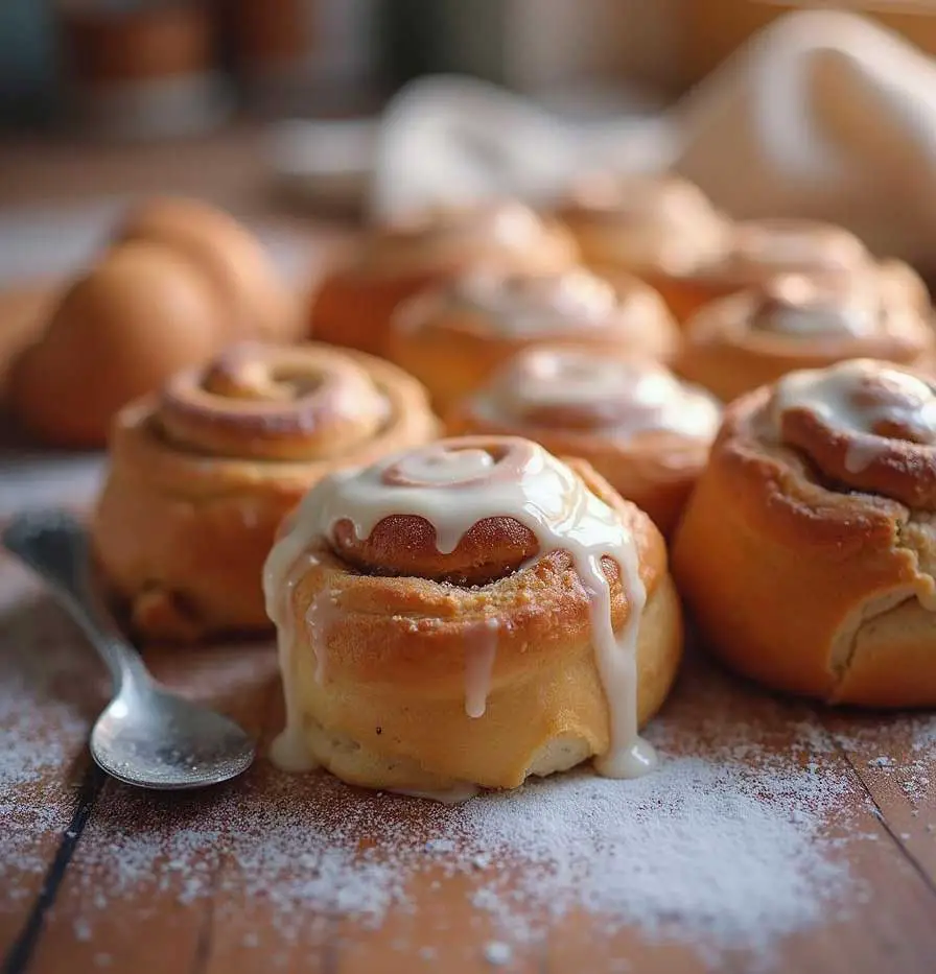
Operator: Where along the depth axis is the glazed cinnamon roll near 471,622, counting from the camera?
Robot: 36.6 cm
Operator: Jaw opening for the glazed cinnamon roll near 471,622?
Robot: 7.7 cm
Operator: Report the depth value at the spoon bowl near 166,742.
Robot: 39.0 cm
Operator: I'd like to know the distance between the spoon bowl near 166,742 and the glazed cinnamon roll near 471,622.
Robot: 7.1 cm
